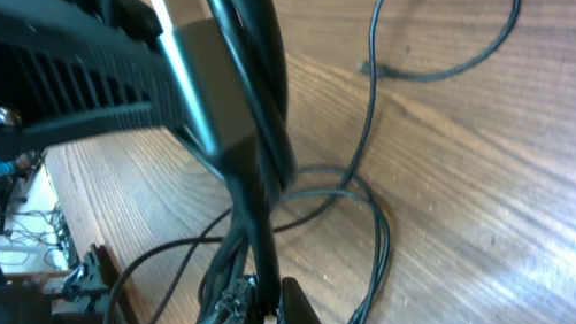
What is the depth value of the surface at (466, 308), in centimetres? It's about 24.4 cm away.
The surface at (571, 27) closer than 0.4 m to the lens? Yes
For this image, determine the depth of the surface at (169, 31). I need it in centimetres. Maybe 6.6 cm.
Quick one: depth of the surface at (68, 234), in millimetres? It's 2433 mm away.
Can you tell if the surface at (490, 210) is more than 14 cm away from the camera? Yes
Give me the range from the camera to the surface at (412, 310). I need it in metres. About 0.263 m from the camera.
